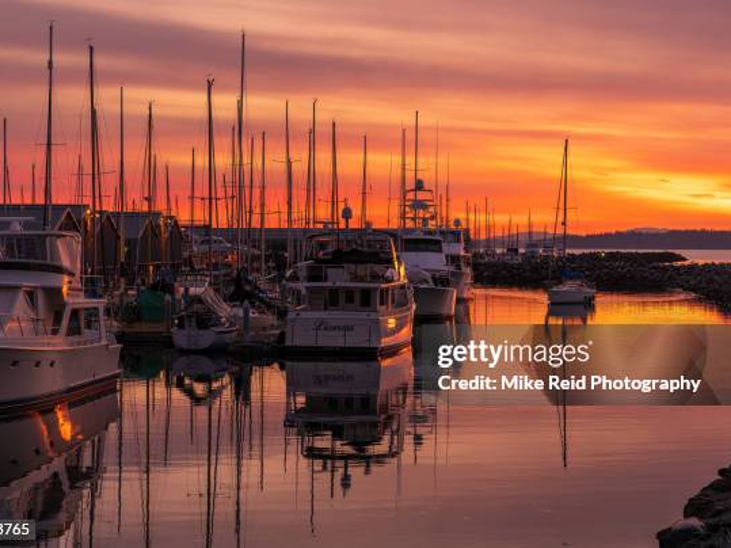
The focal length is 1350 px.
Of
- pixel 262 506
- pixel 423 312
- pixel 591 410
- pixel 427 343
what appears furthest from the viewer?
pixel 423 312

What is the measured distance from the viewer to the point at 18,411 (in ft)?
96.0

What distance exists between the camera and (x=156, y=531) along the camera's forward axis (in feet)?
61.4

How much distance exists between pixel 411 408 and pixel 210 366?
458 inches

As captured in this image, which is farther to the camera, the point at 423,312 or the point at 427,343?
the point at 423,312

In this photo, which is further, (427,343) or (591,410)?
(427,343)

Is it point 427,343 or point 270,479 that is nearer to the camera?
point 270,479

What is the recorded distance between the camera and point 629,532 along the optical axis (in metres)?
18.9

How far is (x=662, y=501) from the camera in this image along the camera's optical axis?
2121 centimetres

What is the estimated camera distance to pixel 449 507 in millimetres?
20457

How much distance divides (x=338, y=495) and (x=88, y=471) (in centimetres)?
507

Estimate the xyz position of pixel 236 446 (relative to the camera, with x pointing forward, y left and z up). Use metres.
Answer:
(26.58, 2.54, -3.40)

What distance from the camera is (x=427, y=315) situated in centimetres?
6680

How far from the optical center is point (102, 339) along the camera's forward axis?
35004 mm

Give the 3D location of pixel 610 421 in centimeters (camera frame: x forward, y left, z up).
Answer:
(3117, -564, -338)

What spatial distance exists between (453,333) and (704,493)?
130ft

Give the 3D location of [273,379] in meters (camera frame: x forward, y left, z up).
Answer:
(39.53, 2.70, -3.08)

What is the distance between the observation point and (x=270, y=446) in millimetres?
26555

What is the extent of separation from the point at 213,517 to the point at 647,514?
6416 millimetres

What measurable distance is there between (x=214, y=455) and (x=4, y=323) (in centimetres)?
680

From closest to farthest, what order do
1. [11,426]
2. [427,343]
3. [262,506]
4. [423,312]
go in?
[262,506], [11,426], [427,343], [423,312]

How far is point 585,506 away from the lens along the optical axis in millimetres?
20641

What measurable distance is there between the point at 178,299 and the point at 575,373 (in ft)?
56.4
